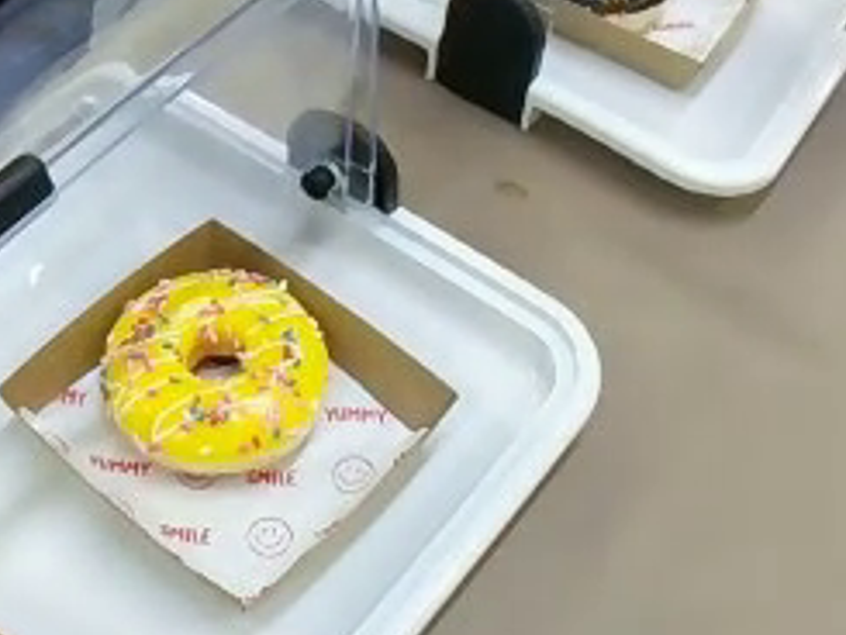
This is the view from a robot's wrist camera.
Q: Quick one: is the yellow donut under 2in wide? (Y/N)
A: N.
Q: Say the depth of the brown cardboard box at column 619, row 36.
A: Around 24.7in.
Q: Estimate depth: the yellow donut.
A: It's 19.3in away.
